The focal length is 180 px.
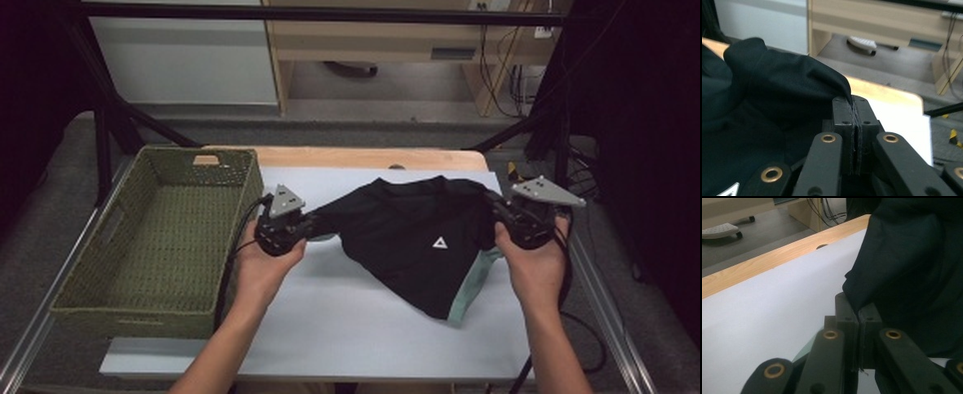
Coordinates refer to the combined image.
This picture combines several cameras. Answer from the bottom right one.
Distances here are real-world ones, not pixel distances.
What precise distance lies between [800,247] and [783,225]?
5.051 ft

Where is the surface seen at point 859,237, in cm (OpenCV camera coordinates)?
(7.0, -14.9, 45.1)

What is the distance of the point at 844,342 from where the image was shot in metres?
0.068

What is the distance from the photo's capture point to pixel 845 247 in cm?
42.2

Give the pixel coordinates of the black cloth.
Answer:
(889,276)

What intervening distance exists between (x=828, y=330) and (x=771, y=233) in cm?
184.1

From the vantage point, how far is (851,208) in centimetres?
135.5

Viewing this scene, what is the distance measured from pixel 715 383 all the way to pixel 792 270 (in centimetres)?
22.8

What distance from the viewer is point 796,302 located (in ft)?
1.007

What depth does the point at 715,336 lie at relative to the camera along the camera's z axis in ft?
0.872

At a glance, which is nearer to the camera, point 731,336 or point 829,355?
point 829,355

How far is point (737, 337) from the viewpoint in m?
0.264

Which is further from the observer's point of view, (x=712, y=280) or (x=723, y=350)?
(x=712, y=280)

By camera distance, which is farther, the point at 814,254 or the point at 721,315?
the point at 814,254

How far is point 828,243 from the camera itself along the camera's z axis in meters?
0.469

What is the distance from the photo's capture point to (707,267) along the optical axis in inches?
54.11

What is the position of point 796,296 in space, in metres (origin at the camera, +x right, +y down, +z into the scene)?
(-0.065, 0.001, 0.318)

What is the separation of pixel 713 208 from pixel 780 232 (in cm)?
67.1
